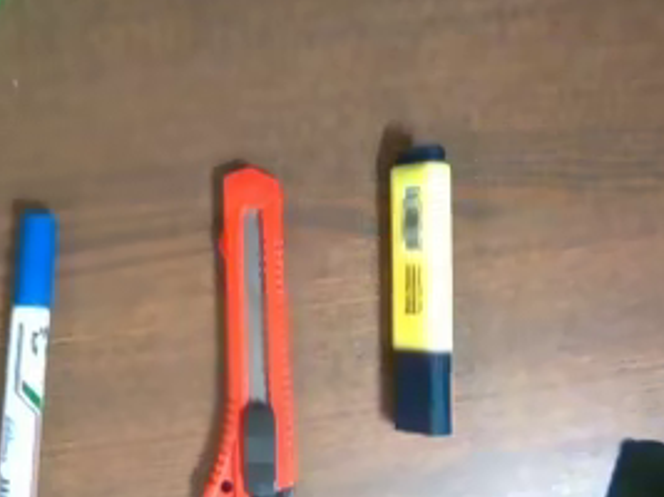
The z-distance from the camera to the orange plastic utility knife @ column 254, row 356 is 33 cm.
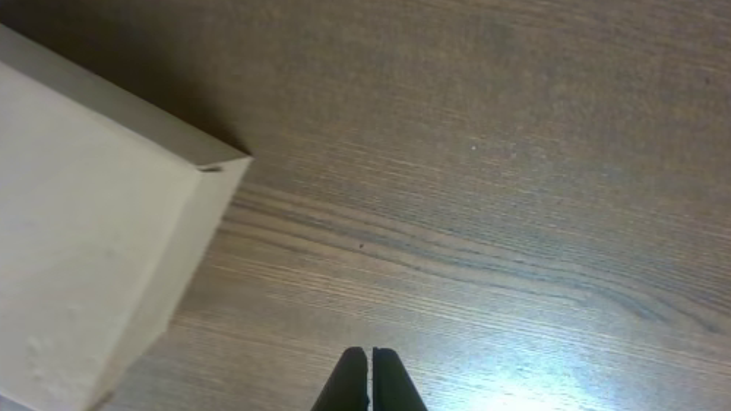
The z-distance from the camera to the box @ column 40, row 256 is 21 cm.
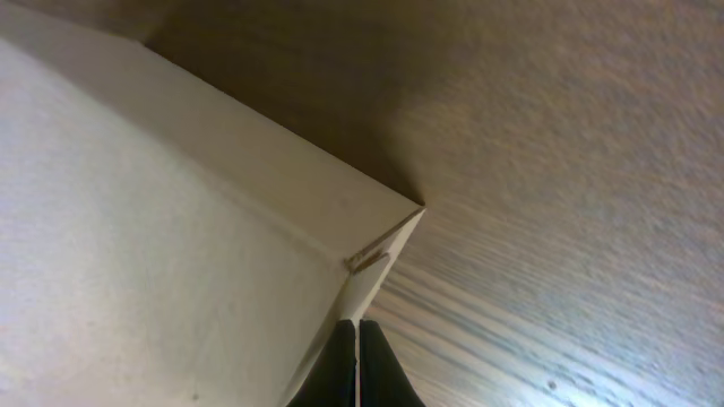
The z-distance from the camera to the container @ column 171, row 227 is 9 cm.
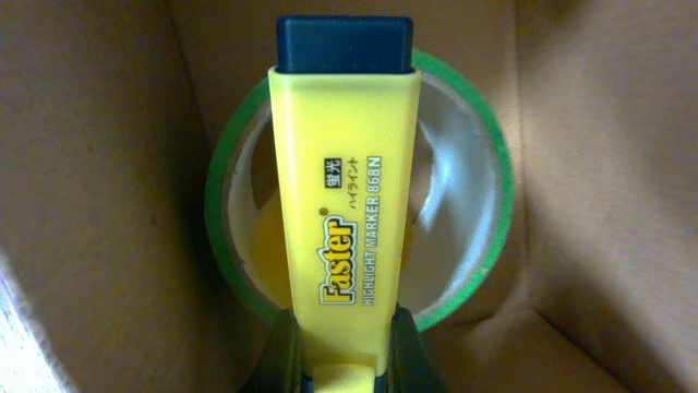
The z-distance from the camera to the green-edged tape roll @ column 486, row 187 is 12 cm.
